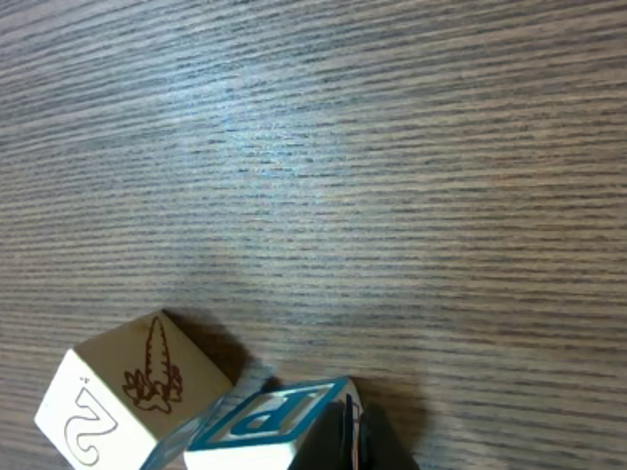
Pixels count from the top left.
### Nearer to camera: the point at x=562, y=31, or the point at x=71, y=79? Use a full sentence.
From the camera's viewpoint, the closer of the point at x=562, y=31 and the point at x=71, y=79 is the point at x=562, y=31.

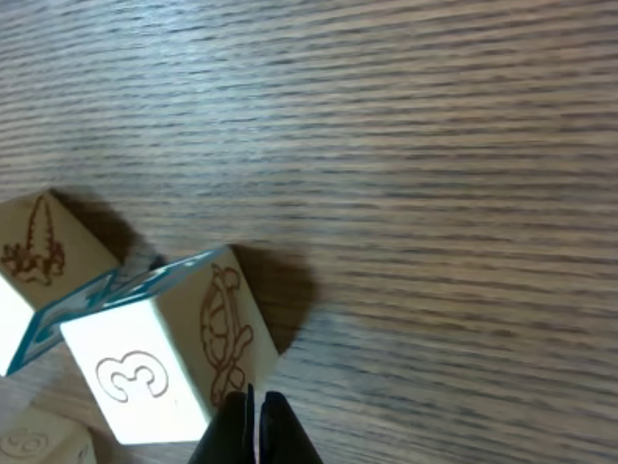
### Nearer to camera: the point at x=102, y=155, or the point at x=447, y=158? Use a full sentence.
From the camera's viewpoint, the closer of the point at x=102, y=155 and the point at x=447, y=158 is the point at x=447, y=158.

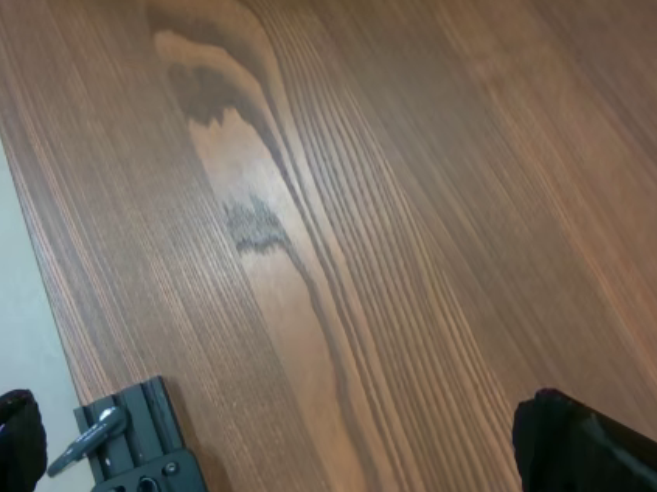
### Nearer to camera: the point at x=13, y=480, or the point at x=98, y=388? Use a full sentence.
From the camera's viewpoint, the closer of the point at x=13, y=480 and the point at x=98, y=388 is the point at x=13, y=480.

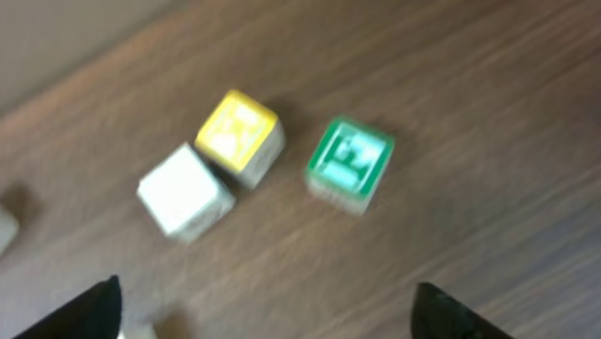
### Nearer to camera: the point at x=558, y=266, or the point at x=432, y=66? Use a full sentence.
From the camera's viewpoint, the closer of the point at x=558, y=266 and the point at x=432, y=66 is the point at x=558, y=266.

